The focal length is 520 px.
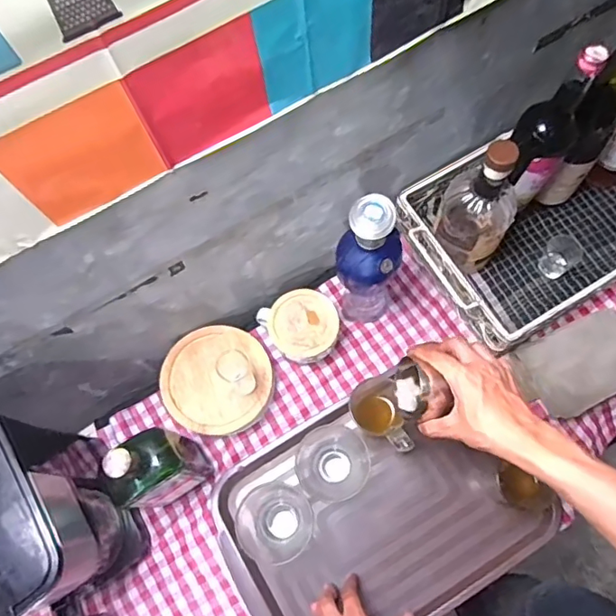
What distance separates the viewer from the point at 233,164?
0.511m

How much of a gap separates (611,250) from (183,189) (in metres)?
0.611

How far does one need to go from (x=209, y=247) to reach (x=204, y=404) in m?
0.231

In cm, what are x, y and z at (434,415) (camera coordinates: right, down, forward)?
(13.9, 11.9, 55.6)

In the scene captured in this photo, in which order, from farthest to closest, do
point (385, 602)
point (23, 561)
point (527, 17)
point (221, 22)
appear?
1. point (385, 602)
2. point (527, 17)
3. point (23, 561)
4. point (221, 22)

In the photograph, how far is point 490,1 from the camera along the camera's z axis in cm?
51.2

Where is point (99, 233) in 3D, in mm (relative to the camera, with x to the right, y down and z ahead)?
(-193, -67, 492)

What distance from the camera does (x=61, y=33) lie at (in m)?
0.331

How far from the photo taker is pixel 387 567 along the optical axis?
0.667 m

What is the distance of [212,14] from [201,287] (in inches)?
13.50

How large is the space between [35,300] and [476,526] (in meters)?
0.598

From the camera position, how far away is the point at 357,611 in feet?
1.899

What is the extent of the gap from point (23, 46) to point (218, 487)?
0.558 metres

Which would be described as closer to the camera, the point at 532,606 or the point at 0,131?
the point at 0,131

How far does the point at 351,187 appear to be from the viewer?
667mm

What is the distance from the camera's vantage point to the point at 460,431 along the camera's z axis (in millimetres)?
518

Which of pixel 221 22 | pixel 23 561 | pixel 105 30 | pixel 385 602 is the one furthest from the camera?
pixel 385 602

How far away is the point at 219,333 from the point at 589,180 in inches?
23.55

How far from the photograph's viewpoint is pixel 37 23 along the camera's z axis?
0.321m

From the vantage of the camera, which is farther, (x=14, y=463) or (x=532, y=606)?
(x=532, y=606)

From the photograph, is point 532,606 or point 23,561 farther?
point 532,606

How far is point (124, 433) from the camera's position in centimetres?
74.5

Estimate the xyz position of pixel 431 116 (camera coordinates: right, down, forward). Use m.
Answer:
(0.147, -0.225, 0.627)
